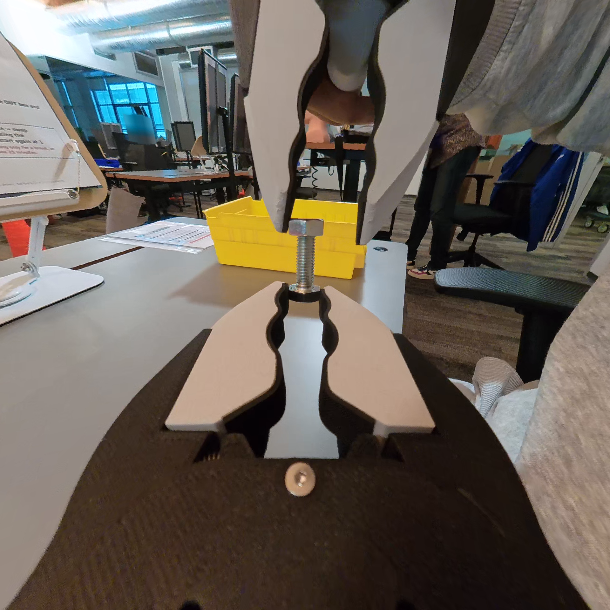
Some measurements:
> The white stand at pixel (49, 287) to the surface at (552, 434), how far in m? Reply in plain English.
Straight-line distance, the white stand at pixel (49, 287) to the surface at (552, 434): 0.621 metres.
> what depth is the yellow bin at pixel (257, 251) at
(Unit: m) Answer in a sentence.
The image puts the yellow bin at pixel (257, 251) at a depth of 0.474 metres.
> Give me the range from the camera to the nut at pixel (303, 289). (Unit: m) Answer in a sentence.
The camera sees the nut at pixel (303, 289) at a depth of 0.132 metres.
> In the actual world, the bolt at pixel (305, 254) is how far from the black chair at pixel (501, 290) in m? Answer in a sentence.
distance from the bolt at pixel (305, 254) to the black chair at pixel (501, 290) is roughly 0.359 metres
